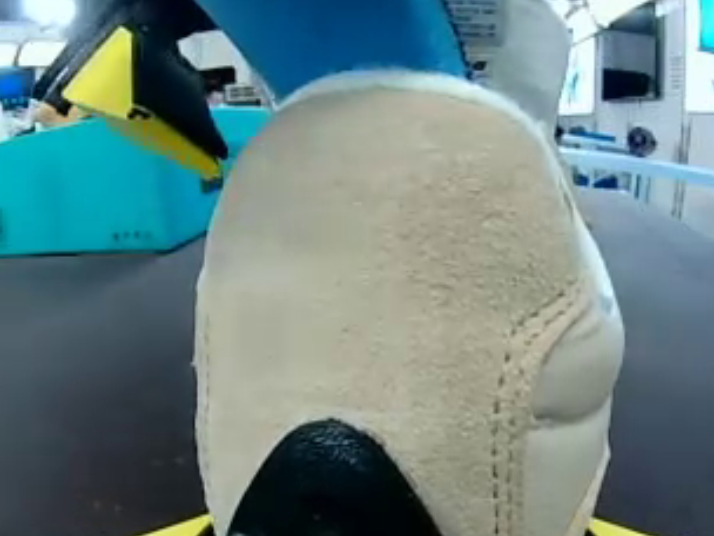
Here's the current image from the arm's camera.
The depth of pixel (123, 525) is 5.3 inches.
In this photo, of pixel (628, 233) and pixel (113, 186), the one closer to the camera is pixel (113, 186).
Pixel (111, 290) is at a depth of 14.1 inches.
